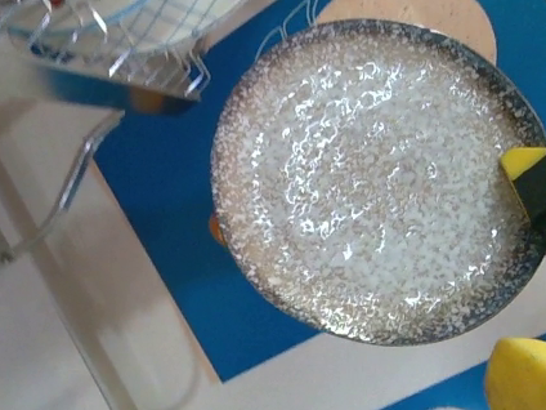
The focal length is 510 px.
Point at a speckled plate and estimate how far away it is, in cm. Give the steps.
Position in the image: (370, 213)
Edges: (369, 342), (387, 22)
Size in the image = sqrt((387 - 369)^2 + (342 - 22)^2) = 321 px
Physical size ≈ 27.1 cm
Distance = focal length * physical size / size in the image = 510 * 27.1 / 321 = 43.1 cm
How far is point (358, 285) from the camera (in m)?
0.392
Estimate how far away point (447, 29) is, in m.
0.627
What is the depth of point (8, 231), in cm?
73.9
